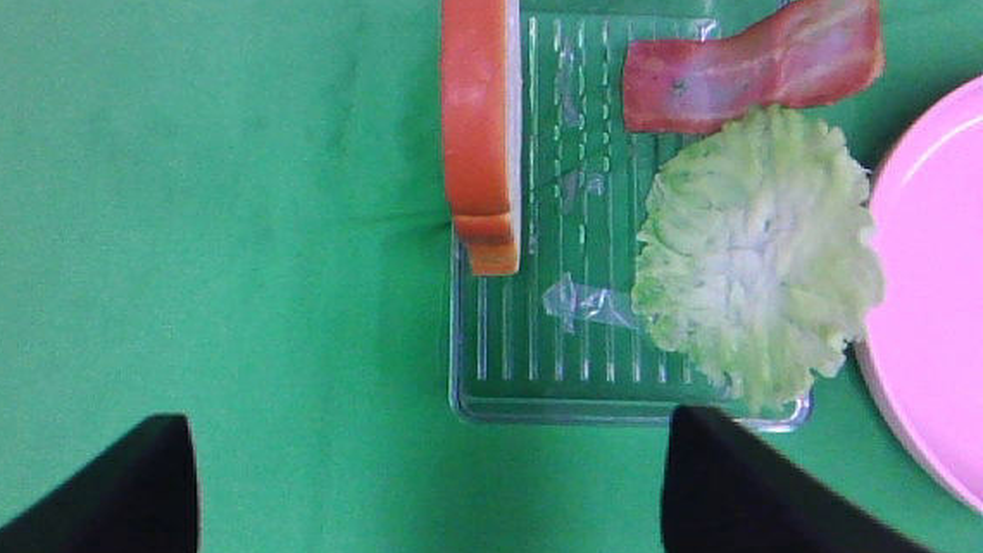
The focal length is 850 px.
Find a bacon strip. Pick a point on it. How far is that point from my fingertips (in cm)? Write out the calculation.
Where the fingertips would meet: at (427, 470), depth ≈ 12.1 cm
Bacon strip: at (813, 52), depth ≈ 32.1 cm
Ahead = object depth − fingertip depth = 32.1 − 12.1 = 20.0 cm
Right of the fingertips ≈ 14.4 cm
Down from the fingertips ≈ -10.5 cm
Straight-line distance = √(ahead² + right² + down²) = √(20.0² + 14.4² + (-10.5)²) = 26.8 cm
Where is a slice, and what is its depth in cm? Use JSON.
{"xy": [478, 64], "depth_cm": 23.3}
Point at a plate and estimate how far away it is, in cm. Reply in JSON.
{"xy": [920, 354], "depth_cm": 36.2}
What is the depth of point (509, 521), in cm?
35.0
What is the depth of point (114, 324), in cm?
34.8
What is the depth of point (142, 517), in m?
0.099
